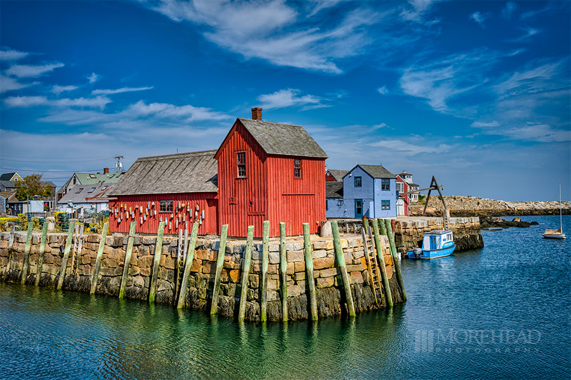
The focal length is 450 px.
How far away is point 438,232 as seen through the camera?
4069 cm

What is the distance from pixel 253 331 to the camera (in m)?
16.2

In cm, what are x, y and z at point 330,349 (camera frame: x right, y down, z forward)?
(150, 536, 1500)

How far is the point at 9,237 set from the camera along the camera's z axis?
89.8 ft

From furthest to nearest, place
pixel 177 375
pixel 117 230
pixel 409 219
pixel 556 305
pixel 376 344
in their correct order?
pixel 409 219 → pixel 117 230 → pixel 556 305 → pixel 376 344 → pixel 177 375

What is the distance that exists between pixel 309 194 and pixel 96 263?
1167 centimetres

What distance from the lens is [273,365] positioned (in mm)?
13930

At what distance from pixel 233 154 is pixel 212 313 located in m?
9.62

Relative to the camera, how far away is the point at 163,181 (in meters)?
29.4

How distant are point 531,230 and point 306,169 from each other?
54995 millimetres

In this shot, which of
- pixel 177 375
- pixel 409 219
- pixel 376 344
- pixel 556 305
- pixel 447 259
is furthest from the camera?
pixel 409 219

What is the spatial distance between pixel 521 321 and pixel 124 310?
17143mm

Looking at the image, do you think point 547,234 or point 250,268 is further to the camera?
point 547,234

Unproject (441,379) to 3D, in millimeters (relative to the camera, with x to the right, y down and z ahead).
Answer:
(4602, 5591, 13203)

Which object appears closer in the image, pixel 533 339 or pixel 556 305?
pixel 533 339

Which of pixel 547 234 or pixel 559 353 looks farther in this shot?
pixel 547 234

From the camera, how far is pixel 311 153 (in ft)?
82.7

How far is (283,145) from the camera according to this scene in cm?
2434

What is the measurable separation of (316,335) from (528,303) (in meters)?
12.6

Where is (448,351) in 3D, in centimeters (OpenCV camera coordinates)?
(554, 552, 1529)

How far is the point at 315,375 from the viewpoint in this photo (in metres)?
13.2

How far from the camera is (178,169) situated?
3005 centimetres

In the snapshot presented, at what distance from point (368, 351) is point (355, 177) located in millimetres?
38630
